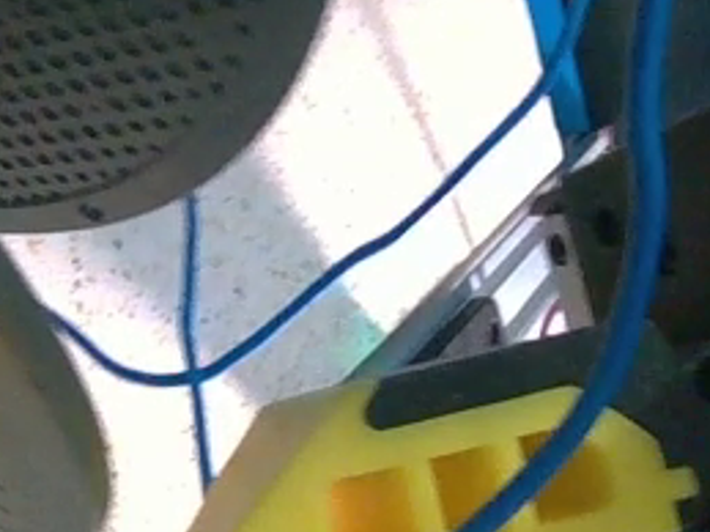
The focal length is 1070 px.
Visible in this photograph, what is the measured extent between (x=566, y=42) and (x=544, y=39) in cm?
1.6

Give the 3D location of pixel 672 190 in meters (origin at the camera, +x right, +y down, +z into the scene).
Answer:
(0.044, -0.011, 0.152)

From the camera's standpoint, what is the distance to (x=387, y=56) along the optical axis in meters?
0.473

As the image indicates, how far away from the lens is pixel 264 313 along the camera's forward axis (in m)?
0.388

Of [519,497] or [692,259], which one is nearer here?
[519,497]

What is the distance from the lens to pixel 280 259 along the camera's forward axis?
398mm

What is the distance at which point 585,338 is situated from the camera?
13.4cm

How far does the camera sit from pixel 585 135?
2.249ft

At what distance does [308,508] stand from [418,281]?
358 mm

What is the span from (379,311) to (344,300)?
2.6 cm

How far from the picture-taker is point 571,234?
0.181 m

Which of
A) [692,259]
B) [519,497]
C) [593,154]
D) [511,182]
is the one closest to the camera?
[519,497]

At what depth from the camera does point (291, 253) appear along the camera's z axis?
1.329ft

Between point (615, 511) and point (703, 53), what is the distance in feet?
1.868

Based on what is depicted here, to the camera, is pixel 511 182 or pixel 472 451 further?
pixel 511 182

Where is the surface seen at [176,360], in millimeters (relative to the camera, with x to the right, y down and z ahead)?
(-59, 31, 349)

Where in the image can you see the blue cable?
(651, 168)

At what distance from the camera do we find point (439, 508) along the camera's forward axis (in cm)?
13.2
